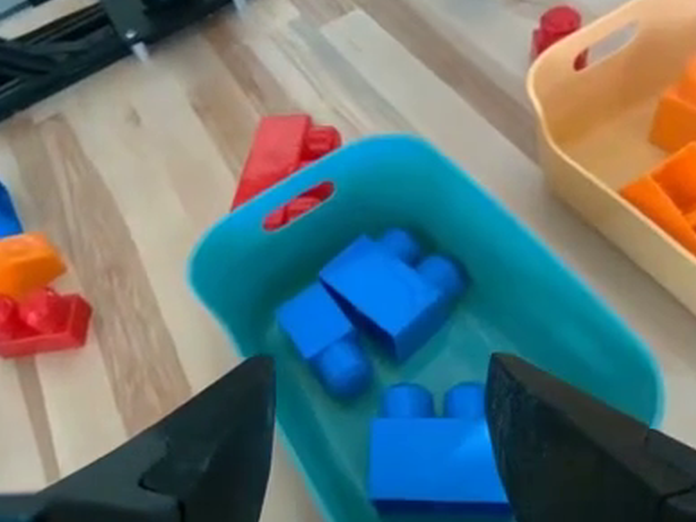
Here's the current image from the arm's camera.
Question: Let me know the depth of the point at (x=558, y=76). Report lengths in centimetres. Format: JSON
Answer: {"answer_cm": 34.1}

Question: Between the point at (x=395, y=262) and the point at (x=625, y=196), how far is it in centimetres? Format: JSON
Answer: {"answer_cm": 12.6}

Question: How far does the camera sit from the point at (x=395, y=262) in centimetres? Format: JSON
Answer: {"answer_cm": 32.5}

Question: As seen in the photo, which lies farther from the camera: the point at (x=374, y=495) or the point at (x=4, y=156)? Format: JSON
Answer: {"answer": "point at (x=4, y=156)"}

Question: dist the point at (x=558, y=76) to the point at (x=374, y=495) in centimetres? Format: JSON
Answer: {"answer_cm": 25.4}

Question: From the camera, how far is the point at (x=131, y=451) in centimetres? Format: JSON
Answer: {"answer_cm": 6.6}

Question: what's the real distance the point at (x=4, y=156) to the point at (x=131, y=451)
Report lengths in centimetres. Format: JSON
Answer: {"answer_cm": 54.6}

